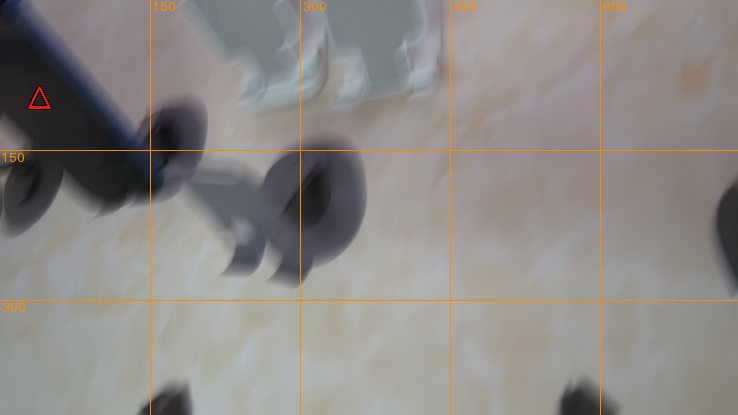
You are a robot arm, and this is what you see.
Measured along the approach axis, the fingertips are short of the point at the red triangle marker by 18.7 cm.
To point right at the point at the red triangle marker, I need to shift 20.2 cm left and 1.7 cm up.
